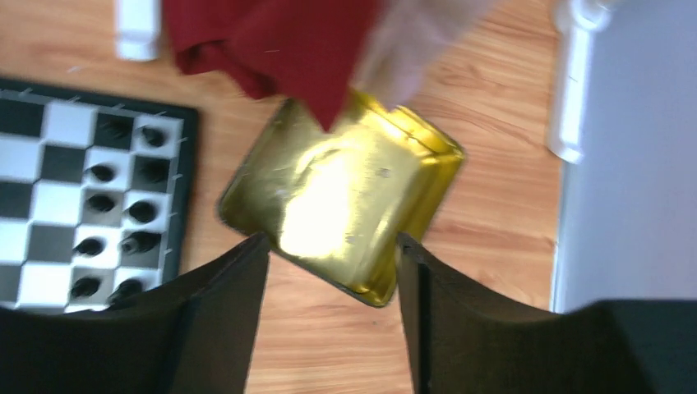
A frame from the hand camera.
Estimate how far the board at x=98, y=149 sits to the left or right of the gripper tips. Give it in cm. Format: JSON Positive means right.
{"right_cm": -19.4}

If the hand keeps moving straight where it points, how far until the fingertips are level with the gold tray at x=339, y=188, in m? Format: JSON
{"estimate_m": 0.152}

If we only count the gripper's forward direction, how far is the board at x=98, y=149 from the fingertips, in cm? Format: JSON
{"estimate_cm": 12.9}

